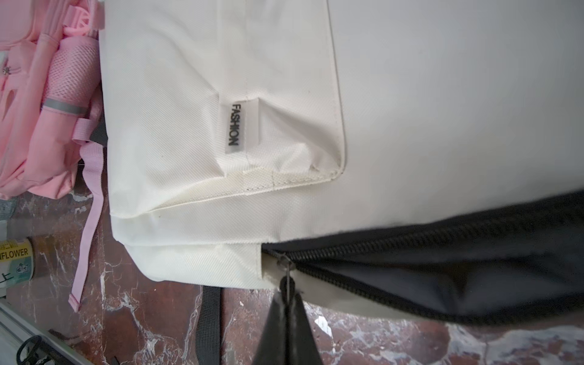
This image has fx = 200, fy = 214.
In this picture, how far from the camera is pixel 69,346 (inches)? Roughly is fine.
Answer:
About 13 in from the camera.
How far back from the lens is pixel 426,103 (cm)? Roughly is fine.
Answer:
Roughly 10 cm from the viewpoint.
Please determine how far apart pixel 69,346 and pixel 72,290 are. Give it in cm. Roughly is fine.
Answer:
Roughly 9 cm in a straight line.
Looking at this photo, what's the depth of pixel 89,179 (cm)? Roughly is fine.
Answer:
It's 28 cm away.
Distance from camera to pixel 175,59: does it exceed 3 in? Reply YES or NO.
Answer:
YES
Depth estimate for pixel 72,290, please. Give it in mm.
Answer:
I'd estimate 329 mm.
